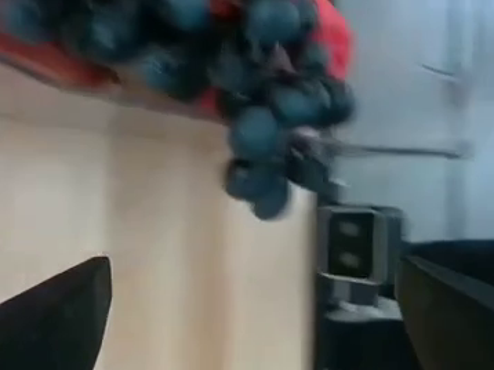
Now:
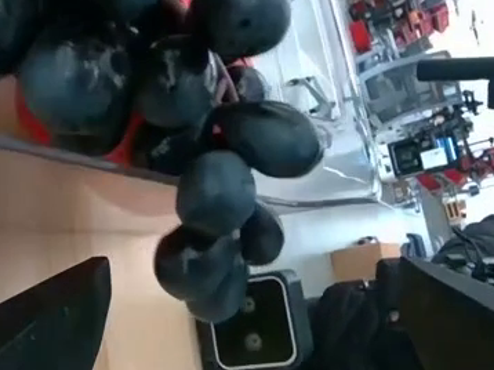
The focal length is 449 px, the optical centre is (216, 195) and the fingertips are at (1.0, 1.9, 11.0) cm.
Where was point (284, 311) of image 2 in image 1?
[372, 240]
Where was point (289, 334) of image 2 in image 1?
[372, 261]
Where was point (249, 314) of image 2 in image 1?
[350, 237]
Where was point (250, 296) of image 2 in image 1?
[353, 223]
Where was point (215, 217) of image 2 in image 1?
[248, 149]
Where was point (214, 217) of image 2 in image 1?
[247, 149]
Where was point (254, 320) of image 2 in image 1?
[352, 243]
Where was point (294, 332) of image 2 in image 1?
[381, 259]
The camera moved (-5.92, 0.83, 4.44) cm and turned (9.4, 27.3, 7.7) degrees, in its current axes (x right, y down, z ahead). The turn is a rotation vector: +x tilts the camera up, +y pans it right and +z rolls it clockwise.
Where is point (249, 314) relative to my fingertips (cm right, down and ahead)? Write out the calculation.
Match in image 1: (350, 237)
Lens distortion: small
Without the rotation = (350, 237) rotated by (-9.4, -27.3, -7.7) degrees = (142, 308)
Shift in x = 142 - 249 = -107 px
Pixels from centre = 142 - 216 = -74 px
Depth = (focal length * move right - pixels from centre * move ahead) / shift = (449 * (-5.92) - (-74) * 4.44) / (-107) = (-2658.08 - (-328.56)) / (-107) = -2329.52 / (-107) = 21.8 cm
Right of the camera = (x - centre x) * depth / focal length = (249 - 216) * 21.8 / 449 = 1.6 cm
Down from the camera = (y - centre y) * depth / focal length = (314 - 195) * 21.8 / 449 = 5.8 cm
Offset = (right, down, depth) - fingertips = (1.6, 5.8, 21.8) - (1.0, 1.9, 11.0) = (0.6, 3.9, 10.8) cm
Between the fingers? no
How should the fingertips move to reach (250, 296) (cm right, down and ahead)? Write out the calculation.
Match in image 1: (353, 223)
Lens distortion: small
Without the rotation = (353, 223) rotated by (-9.4, -27.3, -7.7) degrees = (142, 293)
Shift in x = 142 - 250 = -108 px
Pixels from centre = 142 - 216 = -74 px
Depth = (focal length * move right - pixels from centre * move ahead) / shift = (449 * (-5.92) - (-74) * 4.44) / (-108) = (-2658.08 - (-328.56)) / (-108) = -2329.52 / (-108) = 21.6 cm
Right of the camera = (x - centre x) * depth / focal length = (250 - 216) * 21.6 / 449 = 1.6 cm
Down from the camera = (y - centre y) * depth / focal length = (296 - 195) * 21.6 / 449 = 4.9 cm
Offset = (right, down, depth) - fingertips = (1.6, 4.9, 21.6) - (1.0, 1.9, 11.0) = (0.6, 3.0, 10.6) cm
Between the fingers? no
